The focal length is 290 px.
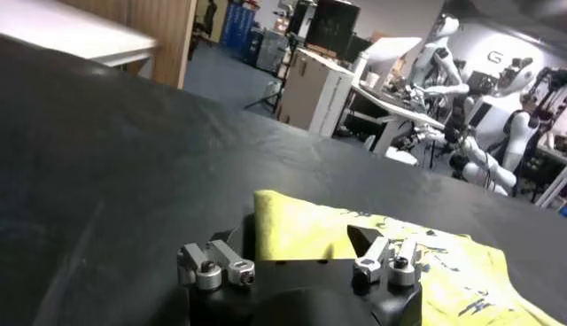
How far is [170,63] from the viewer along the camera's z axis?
3.578ft

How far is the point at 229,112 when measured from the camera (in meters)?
0.523

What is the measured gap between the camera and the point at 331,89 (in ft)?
4.103

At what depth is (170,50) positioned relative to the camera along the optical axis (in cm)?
108.5

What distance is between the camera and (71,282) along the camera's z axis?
170 mm

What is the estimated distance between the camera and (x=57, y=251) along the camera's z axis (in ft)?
0.594

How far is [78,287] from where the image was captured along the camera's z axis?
0.557 ft

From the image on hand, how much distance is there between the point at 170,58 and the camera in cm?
108.8

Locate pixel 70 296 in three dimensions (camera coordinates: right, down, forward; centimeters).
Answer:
(-12.2, 7.5, 16.4)

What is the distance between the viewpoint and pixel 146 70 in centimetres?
109.7
